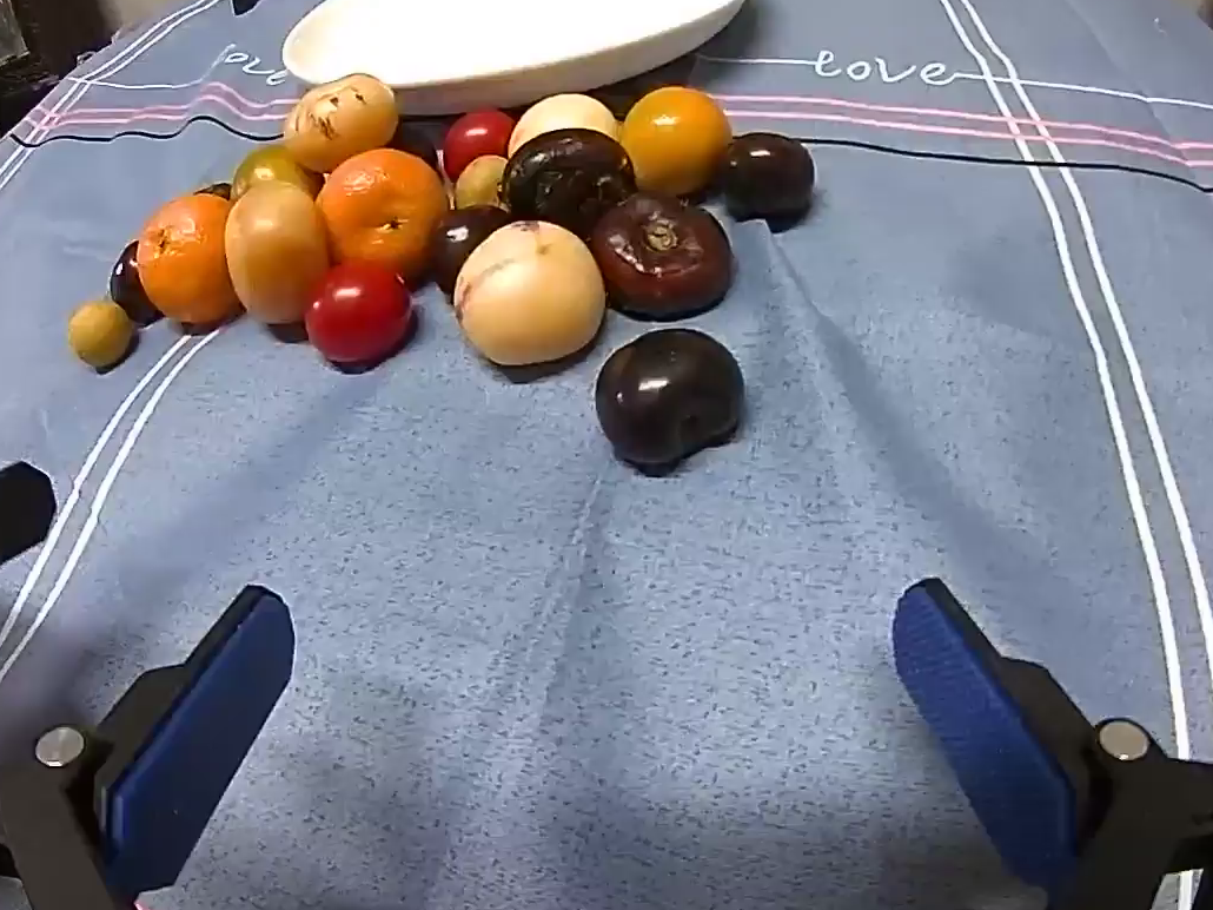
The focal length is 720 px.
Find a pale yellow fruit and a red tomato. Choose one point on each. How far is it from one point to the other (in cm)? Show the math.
Pale yellow fruit: at (530, 290), depth ≈ 18.5 cm
Red tomato: at (359, 311), depth ≈ 20.0 cm
Gap across the image ≈ 5.1 cm
Depth gap = 20.0 − 18.5 = 1.5 cm
Straight-line distance = √(gap across the image² + depth gap²) = √(5.1² + 1.5²) = 5.3 cm
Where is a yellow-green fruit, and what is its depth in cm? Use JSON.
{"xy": [98, 328], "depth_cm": 22.0}
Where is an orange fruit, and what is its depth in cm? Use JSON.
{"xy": [379, 205], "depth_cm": 21.5}
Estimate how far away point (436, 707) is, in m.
0.14
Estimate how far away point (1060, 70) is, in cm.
28.1
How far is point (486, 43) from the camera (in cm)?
35.6
